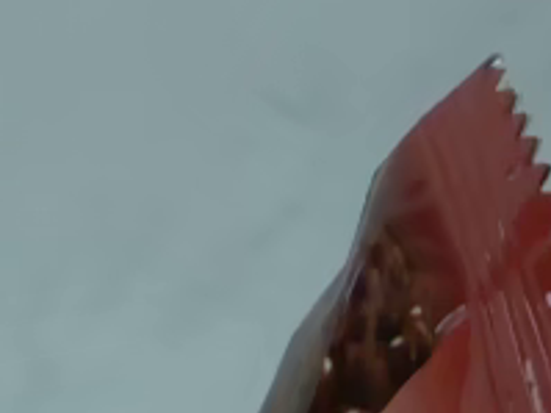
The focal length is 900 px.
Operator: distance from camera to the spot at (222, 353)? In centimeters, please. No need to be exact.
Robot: 30 cm
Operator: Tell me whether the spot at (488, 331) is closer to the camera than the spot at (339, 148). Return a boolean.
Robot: true
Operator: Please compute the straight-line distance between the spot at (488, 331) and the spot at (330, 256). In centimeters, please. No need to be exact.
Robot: 21 cm
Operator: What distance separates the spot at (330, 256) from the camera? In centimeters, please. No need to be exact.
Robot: 28 cm
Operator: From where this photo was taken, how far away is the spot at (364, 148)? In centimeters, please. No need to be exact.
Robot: 25 cm
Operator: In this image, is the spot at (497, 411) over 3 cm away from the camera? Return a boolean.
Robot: true
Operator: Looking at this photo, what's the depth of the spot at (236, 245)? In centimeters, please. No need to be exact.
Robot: 28 cm
